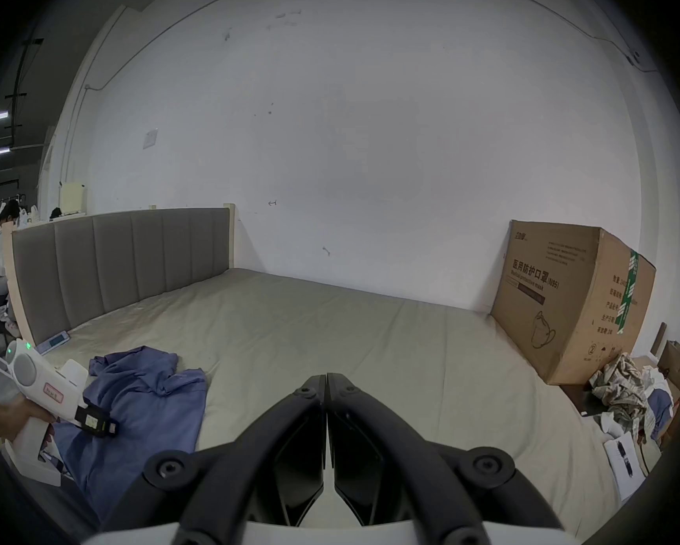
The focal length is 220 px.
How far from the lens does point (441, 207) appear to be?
975mm

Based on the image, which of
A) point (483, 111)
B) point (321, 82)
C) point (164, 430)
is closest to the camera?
point (164, 430)

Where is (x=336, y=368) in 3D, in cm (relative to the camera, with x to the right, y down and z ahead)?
(-0.7, 23.3, 50.8)

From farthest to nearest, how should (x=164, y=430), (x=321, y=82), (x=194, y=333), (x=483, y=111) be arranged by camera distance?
(x=321, y=82) > (x=483, y=111) > (x=194, y=333) > (x=164, y=430)

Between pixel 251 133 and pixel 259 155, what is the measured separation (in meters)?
0.167

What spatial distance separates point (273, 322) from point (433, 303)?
807 mm

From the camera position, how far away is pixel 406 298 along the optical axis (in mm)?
1115

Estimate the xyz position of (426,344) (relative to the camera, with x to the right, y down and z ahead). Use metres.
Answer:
(0.281, 0.230, 0.660)

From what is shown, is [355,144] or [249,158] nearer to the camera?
[355,144]

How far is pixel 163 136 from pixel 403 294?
6.900 ft

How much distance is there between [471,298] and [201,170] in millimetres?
1803

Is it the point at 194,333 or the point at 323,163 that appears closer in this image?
the point at 194,333

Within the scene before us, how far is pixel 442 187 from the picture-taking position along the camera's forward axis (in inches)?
37.46

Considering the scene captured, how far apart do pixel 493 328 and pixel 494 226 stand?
0.491 meters

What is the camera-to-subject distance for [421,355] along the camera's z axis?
1.960ft

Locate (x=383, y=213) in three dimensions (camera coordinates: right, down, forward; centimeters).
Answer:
(21.3, -28.2, 104.3)

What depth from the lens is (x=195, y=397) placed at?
0.332 meters

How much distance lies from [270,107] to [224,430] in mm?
1442

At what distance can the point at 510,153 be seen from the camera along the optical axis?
0.816m

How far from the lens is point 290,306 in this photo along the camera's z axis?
82.7cm

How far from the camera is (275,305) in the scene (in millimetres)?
817

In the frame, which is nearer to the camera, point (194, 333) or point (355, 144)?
point (194, 333)

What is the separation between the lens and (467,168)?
2.950 ft
